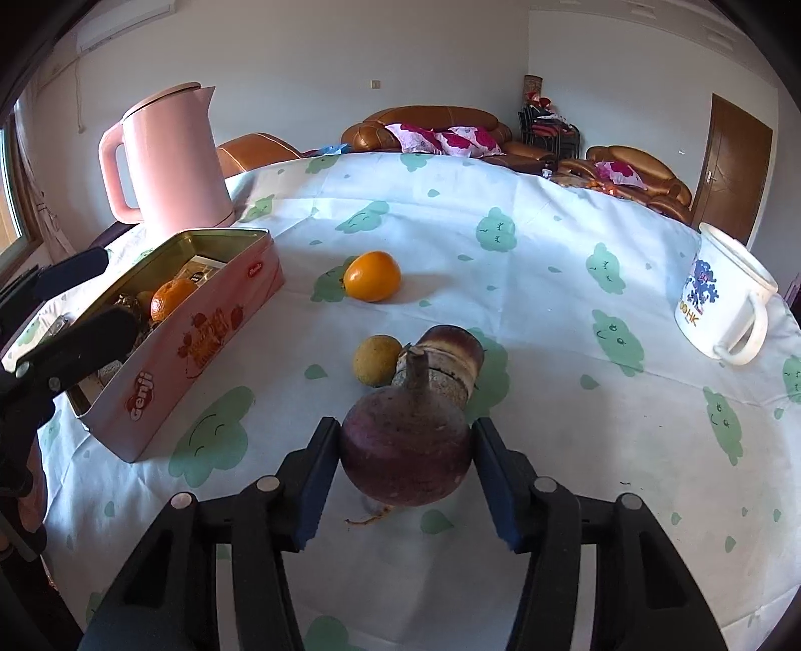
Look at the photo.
Q: Is the little yellow-orange fruit @ <371, 279> too big across to fit between gripper fingers set to 30mm? Answer yes or no.
A: yes
Q: From the camera's view, does the pink kettle sit to the right or to the left of the dark purple round beet?
A: left
Q: The little yellow-orange fruit @ <371, 279> is fixed in place. Closer to the camera or farther from it: which way does the dark purple round beet have to go to reach it?
A: farther
Q: Compared with the little yellow-orange fruit @ <371, 279>, is the pink kettle on the right or the left in the picture?
A: left
Q: compared to the dark purple round beet, is the pink kettle closer to or farther from the camera?
A: farther
